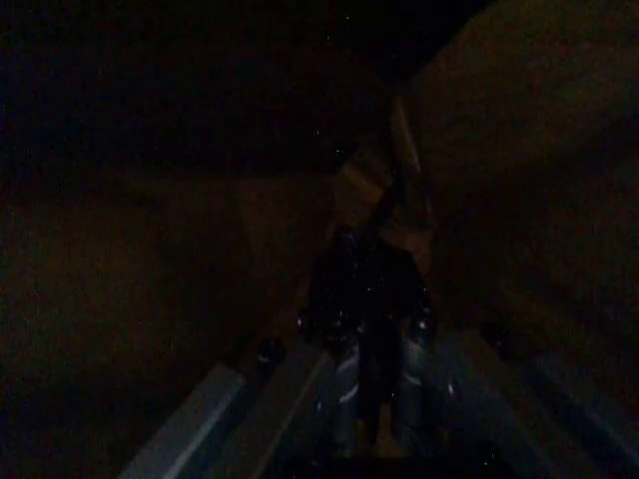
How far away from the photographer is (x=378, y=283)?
0.108 m
